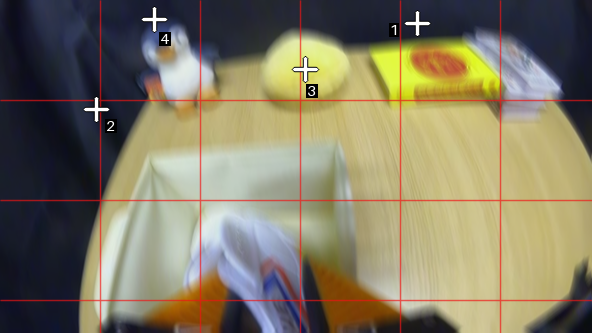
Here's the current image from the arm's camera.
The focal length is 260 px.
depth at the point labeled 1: 22.3 in
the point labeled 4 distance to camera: 23.5 in
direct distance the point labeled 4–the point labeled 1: 31.9 in
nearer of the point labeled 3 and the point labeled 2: the point labeled 3
